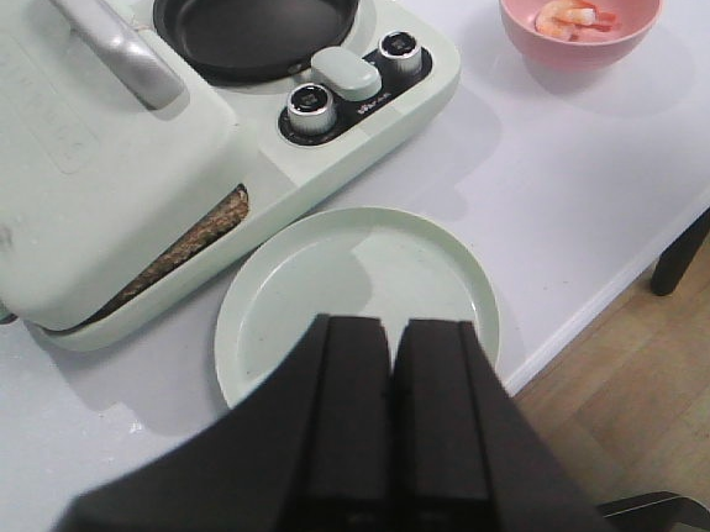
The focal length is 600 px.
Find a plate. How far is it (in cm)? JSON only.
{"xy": [385, 264], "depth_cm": 43.2}
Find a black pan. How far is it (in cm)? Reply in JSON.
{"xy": [245, 17], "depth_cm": 51.3}
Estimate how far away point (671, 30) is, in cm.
56.3
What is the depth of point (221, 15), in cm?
51.6
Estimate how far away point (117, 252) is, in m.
0.335
